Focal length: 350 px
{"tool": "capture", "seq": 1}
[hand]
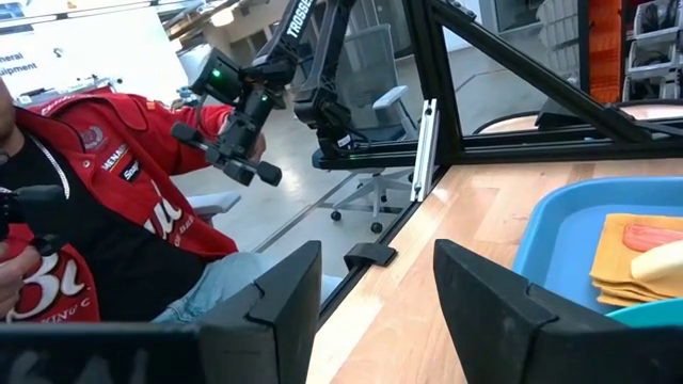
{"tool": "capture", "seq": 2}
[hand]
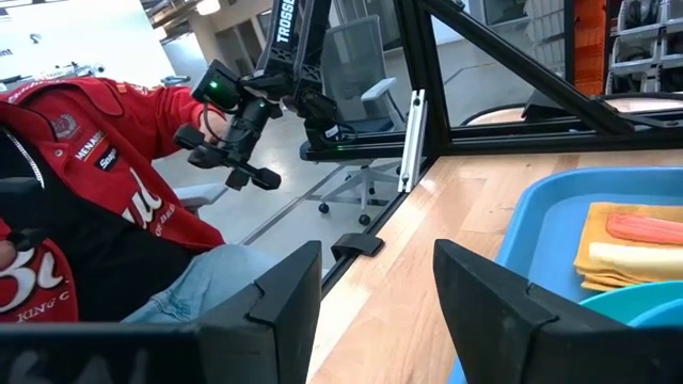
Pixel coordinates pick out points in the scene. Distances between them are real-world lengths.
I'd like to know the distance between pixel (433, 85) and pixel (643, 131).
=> 24.9 cm
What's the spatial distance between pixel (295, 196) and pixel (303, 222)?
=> 43.5 cm
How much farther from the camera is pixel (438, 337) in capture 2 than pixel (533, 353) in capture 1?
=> 20.4 cm
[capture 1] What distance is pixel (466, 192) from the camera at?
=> 45.5 cm
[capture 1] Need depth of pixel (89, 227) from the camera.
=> 53.2 cm
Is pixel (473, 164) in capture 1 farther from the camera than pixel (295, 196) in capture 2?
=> No
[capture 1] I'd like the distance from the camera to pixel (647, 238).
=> 27.5 cm
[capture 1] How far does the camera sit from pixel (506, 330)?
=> 6.7 cm
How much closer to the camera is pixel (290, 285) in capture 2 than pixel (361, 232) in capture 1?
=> 200.4 cm
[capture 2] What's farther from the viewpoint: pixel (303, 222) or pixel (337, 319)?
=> Pixel (303, 222)
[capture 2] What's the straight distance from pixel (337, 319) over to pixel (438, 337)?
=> 9.2 cm
